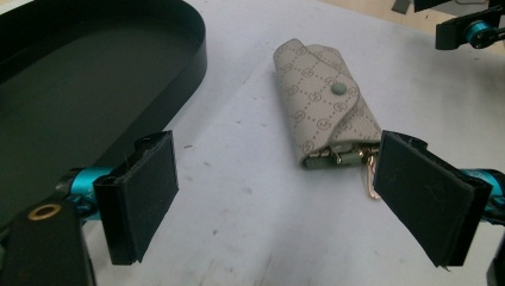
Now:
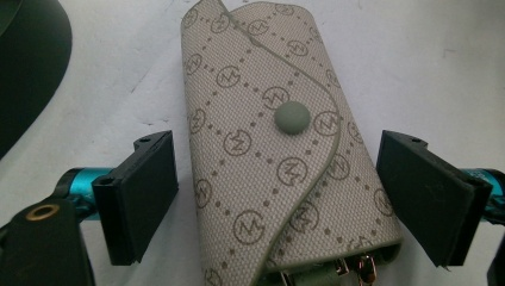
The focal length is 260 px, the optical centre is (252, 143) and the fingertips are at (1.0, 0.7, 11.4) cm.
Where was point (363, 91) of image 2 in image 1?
[368, 94]
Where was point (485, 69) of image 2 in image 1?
[435, 91]
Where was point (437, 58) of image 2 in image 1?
[408, 83]
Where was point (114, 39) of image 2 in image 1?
[229, 58]
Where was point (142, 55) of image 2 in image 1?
[246, 67]
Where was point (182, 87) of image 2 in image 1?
[273, 82]
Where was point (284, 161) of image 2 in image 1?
[336, 103]
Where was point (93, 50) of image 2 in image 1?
[218, 62]
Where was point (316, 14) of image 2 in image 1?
[342, 54]
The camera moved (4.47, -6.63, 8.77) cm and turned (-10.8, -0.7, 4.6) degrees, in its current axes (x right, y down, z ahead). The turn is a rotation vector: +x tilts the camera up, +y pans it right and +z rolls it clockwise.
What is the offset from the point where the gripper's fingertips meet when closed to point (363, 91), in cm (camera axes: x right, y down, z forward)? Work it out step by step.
Match in image 1: (368, 94)
Lens distortion: small
Without the rotation = (368, 94) rotated by (10.8, 0.7, -4.6) degrees = (372, 30)
Parallax in y = 30 − 91 = -61 px
Pixels from centre = 30 − 143 = -113 px
Depth = (focal length × move down − pixels from centre × move ahead) ÷ parallax = (260 × (-6.63) − (-113) × 8.77) ÷ (-61) = (-1723.8 − (-991.01)) ÷ (-61) = -732.79 ÷ (-61) = 12.0 cm
Right of the camera = (x − centre x) × depth ÷ focal length = (363 − 252) × 12.0 ÷ 260 = 5.1 cm
Down from the camera = (y − centre y) × depth ÷ focal length = (91 − 143) × 12.0 ÷ 260 = -2.4 cm
From the fingertips = (right, down, depth) − fingertips = (5.1, -2.4, 12.0) − (1.0, 0.7, 11.4) = (4.1, -3.1, 0.6) cm
Between the fingers? no
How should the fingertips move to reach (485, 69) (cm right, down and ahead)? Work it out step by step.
Match in image 1: (435, 91)
Lens distortion: small
Without the rotation = (435, 91) rotated by (10.8, 0.7, -4.6) degrees = (445, 20)
Parallax in y = 20 − 69 = -49 px
Pixels from centre = 20 − 143 = -123 px
Depth = (focal length × move down − pixels from centre × move ahead) ÷ parallax = (260 × (-6.63) − (-123) × 8.77) ÷ (-49) = (-1723.8 − (-1078.71)) ÷ (-49) = -645.09 ÷ (-49) = 13.2 cm
Right of the camera ≈ 12.0 cm
Down from the camera ≈ -3.7 cm
From the fingertips = (right, down, depth) − fingertips = (12.0, -3.7, 13.2) − (1.0, 0.7, 11.4) = (11.0, -4.4, 1.8) cm
Between the fingers? no
